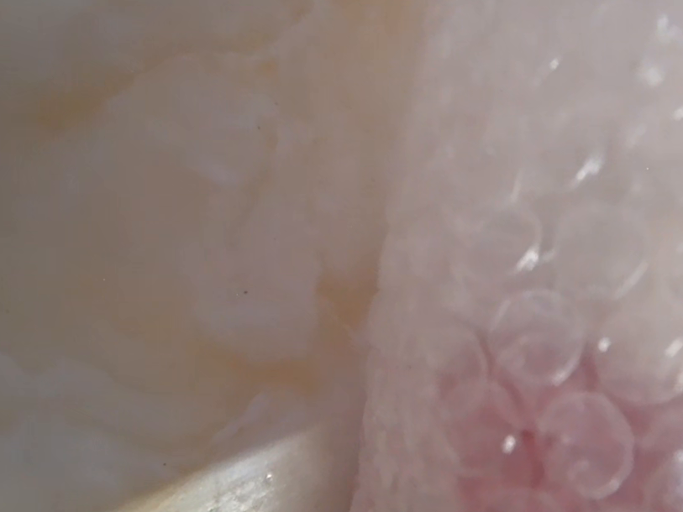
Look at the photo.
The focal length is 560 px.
What's the depth to the spot at (x=305, y=423)?
Looking through the camera, the spot at (x=305, y=423) is about 12.2 cm away.
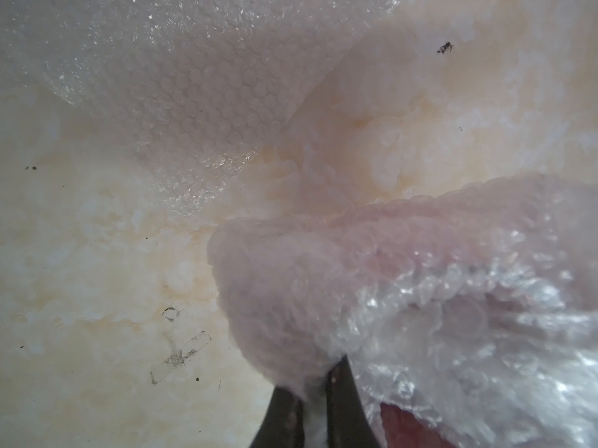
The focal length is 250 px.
What's the depth to the spot at (x=89, y=227)?
Looking through the camera, the spot at (x=89, y=227) is about 20.6 cm away.
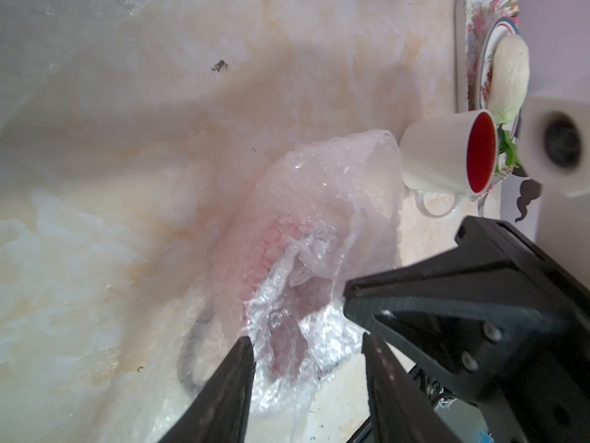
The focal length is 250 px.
What's the depth to the spot at (x=93, y=417)?
Looking through the camera, the spot at (x=93, y=417) is about 16.5 cm away.
